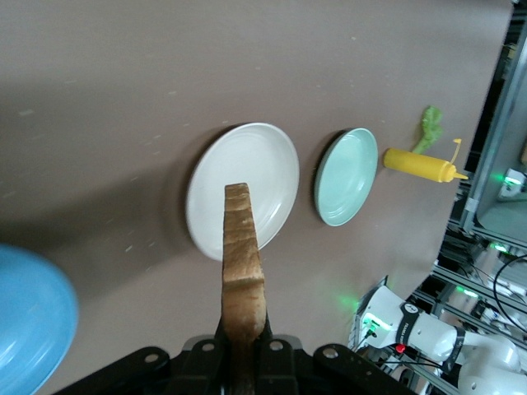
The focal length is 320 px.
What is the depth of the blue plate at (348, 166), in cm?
62.4
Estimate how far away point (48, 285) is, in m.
0.307
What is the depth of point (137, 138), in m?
0.335
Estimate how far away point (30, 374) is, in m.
0.321
